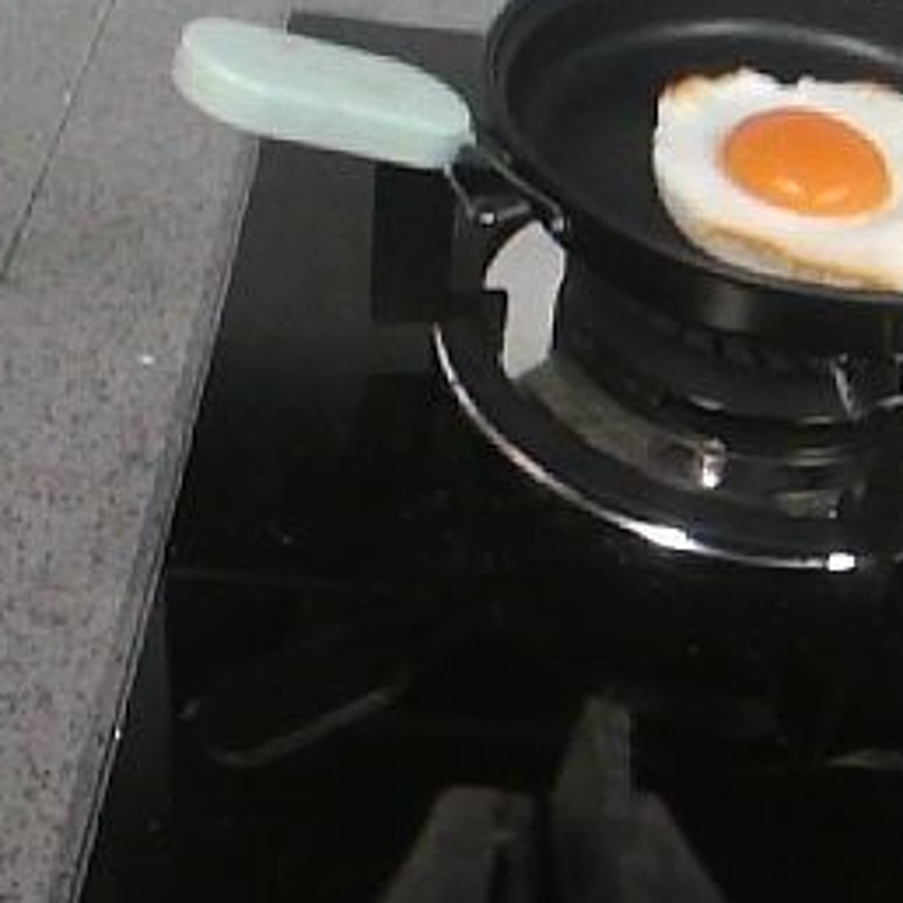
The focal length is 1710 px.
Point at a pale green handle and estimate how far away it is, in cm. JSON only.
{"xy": [278, 85], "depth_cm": 34.3}
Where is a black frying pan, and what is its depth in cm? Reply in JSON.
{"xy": [621, 22], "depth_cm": 46.5}
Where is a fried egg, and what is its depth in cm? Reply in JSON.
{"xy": [810, 180], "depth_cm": 41.3}
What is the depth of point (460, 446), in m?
0.437
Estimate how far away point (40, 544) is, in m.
0.401
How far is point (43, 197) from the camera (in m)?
0.500
